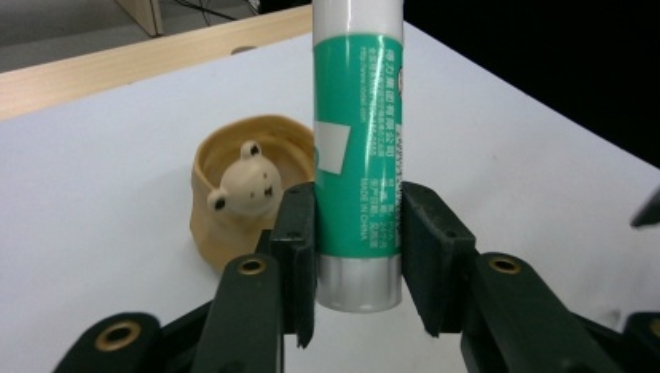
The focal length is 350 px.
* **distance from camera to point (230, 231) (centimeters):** 18.7
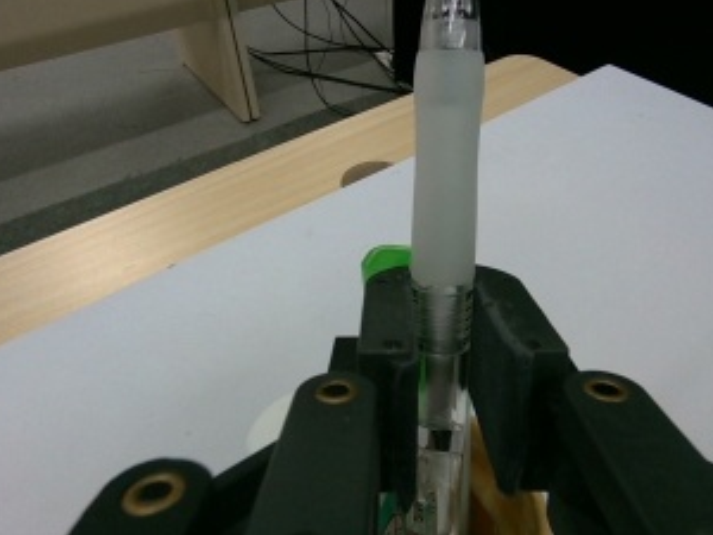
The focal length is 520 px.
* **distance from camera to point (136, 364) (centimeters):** 25.2
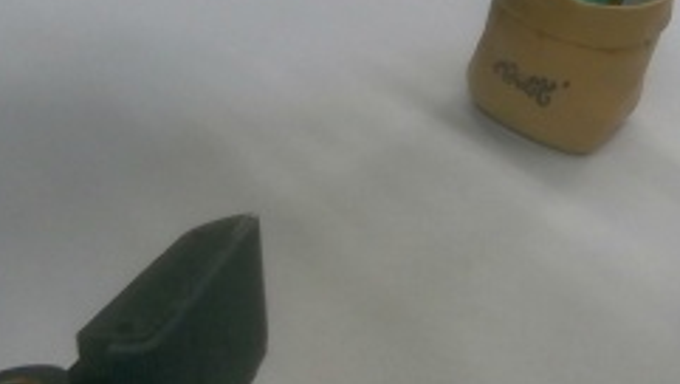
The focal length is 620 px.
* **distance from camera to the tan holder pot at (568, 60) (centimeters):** 25.1
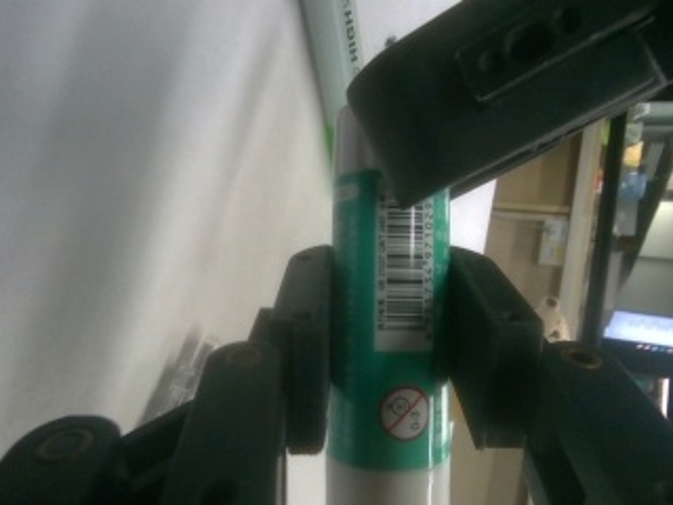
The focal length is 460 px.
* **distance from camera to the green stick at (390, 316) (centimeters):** 7.4
